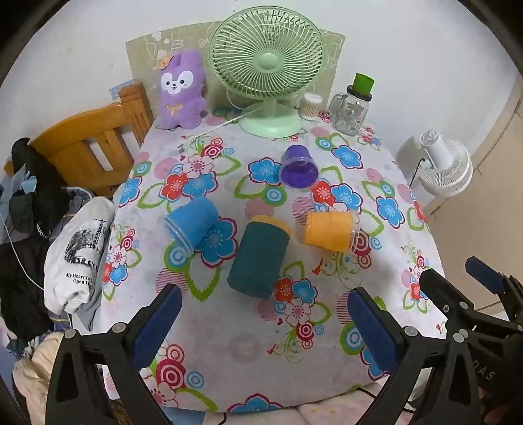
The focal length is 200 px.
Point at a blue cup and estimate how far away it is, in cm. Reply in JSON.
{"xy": [189, 222], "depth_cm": 27.8}
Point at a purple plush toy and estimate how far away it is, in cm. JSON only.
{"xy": [182, 74], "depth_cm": 36.1}
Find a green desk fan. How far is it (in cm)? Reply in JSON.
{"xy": [282, 64], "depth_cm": 26.6}
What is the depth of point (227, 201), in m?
0.37
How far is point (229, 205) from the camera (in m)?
0.36
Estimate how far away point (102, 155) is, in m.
0.56
